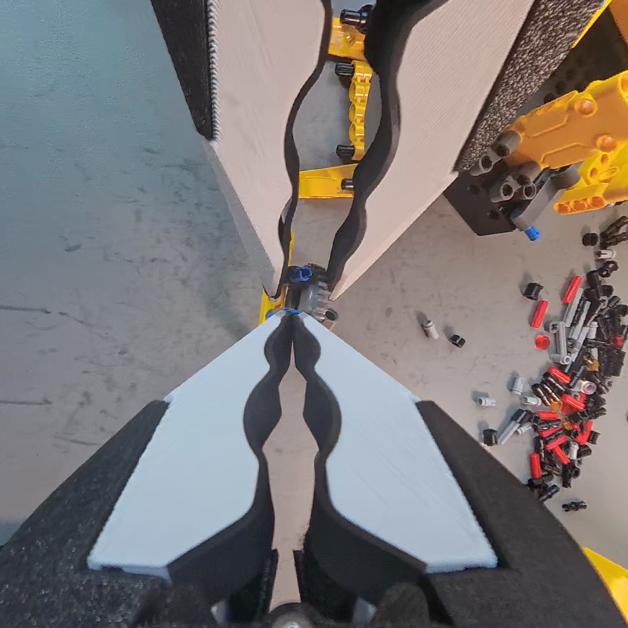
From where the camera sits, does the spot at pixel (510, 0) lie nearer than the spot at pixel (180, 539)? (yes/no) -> No.
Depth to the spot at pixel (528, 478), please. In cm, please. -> ~26.3 cm.
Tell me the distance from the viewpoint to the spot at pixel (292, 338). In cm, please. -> ~13.7 cm.
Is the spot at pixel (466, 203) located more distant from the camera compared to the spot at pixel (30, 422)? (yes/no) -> Yes.
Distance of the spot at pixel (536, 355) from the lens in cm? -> ~25.5 cm.
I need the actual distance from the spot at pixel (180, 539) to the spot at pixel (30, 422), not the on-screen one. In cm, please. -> ~14.1 cm.
